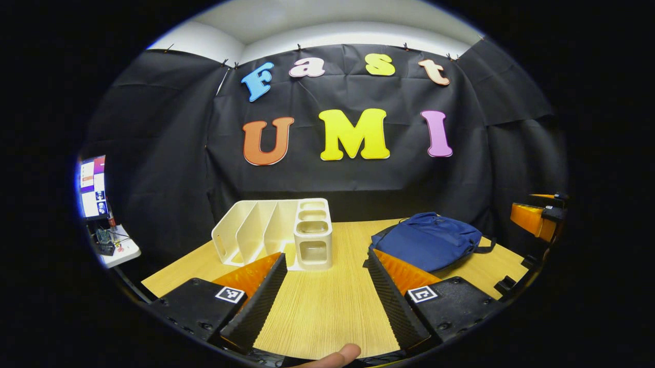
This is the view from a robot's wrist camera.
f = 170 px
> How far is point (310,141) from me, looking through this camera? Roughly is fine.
~800 mm
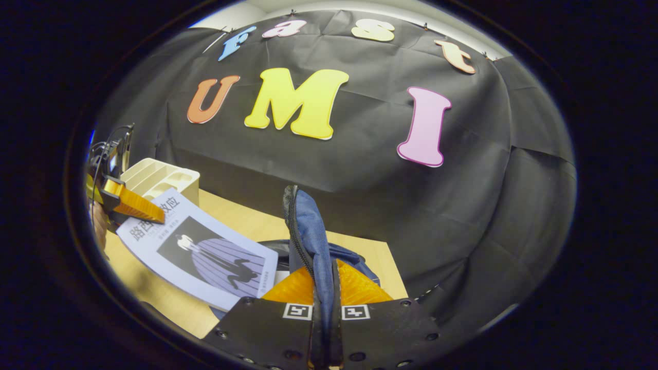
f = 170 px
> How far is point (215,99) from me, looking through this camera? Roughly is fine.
~505 mm
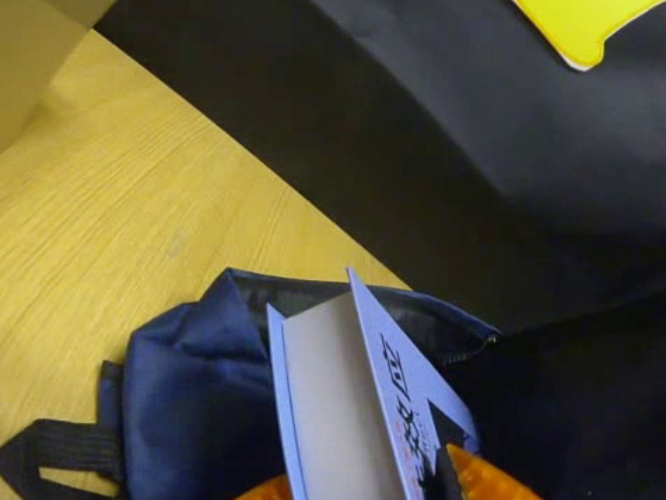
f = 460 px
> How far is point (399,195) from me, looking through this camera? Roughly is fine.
~488 mm
